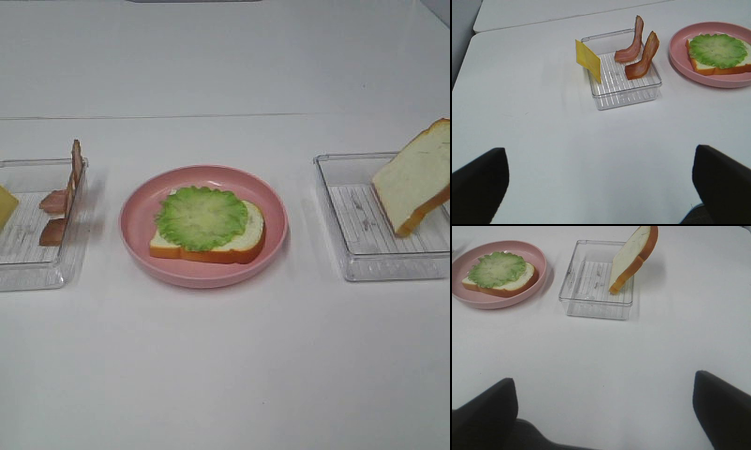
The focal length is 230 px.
Q: Robot self-check: advance 56cm in gripper direction; still short of the yellow cheese square at [588, 59]? Reply YES or NO.
A: NO.
Q: The yellow cheese square at [588, 59], left or right of the fingertips, and how much, in cm? Just the number. Use signs: + is right.
A: -2.0
